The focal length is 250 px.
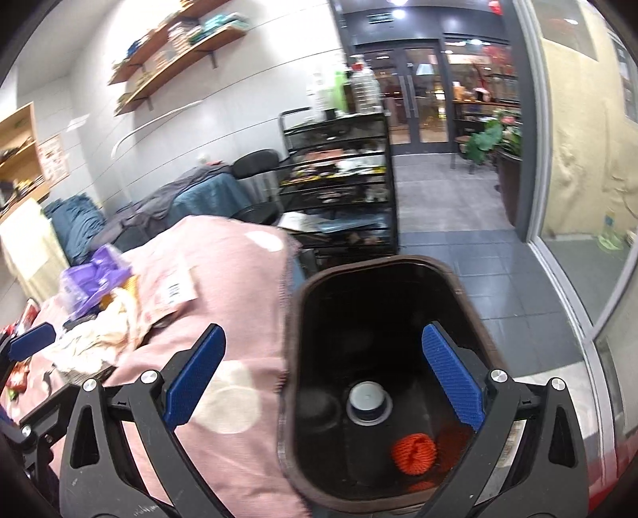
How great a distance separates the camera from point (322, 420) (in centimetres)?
28.2

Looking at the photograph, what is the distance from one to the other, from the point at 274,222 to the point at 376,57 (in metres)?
3.781

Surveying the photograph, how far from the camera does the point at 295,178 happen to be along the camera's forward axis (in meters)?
0.709

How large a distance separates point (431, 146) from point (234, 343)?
4.324 meters

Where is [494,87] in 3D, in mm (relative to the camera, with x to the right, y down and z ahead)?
(2768, -2776, 2516)

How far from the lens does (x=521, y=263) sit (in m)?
1.066

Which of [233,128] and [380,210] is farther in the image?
[233,128]

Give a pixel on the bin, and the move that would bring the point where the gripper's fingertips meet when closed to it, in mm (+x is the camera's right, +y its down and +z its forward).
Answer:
(303, 303), offset (-27, 21, 174)

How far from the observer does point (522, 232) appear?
1167 millimetres

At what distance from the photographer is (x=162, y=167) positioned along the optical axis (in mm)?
1519

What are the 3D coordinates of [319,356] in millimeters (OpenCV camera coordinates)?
(-6, 138, 327)

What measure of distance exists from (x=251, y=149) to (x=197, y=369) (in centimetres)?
144.8

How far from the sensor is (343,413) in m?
0.420

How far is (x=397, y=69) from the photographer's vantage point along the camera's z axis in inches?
118.75

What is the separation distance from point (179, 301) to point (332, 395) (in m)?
0.303

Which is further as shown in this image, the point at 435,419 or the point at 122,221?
the point at 122,221

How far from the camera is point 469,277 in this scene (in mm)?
1121
